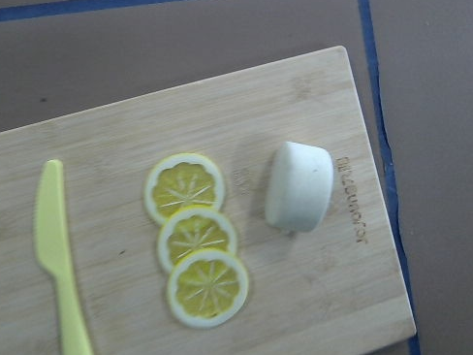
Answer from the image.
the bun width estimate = 0.05 m.
